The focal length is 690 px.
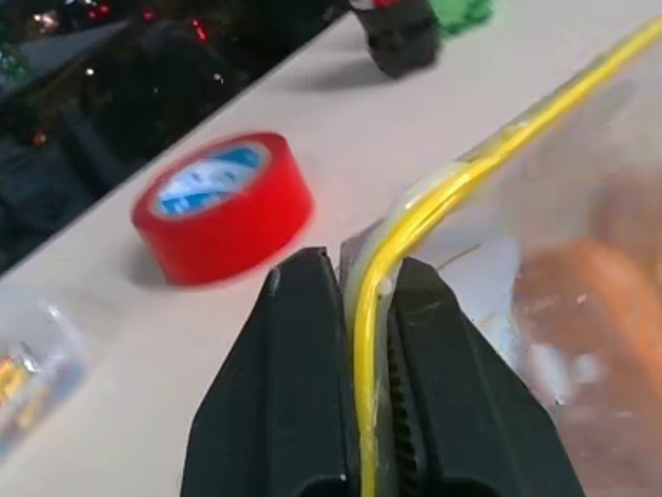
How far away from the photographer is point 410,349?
72 mm

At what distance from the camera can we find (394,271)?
0.081m

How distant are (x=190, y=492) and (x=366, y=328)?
2.4 centimetres

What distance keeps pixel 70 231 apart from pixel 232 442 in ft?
1.740

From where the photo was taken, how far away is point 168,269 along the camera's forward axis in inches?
16.47

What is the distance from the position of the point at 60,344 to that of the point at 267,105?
31.8 cm

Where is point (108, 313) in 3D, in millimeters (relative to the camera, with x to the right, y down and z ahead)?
(-137, 40, 421)

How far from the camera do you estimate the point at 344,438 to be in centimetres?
6.3

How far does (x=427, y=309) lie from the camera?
7.7cm

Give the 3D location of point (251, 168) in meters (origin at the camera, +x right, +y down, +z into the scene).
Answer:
(-0.049, -0.049, 0.422)

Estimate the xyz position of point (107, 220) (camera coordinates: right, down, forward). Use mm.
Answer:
(-179, -22, 542)

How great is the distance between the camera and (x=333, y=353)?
0.071 meters

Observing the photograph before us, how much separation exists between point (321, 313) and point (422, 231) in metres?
0.018

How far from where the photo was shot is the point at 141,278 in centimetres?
44.1

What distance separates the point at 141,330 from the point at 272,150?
0.132 meters

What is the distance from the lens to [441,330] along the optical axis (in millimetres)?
75

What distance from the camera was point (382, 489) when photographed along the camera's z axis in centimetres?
6.9
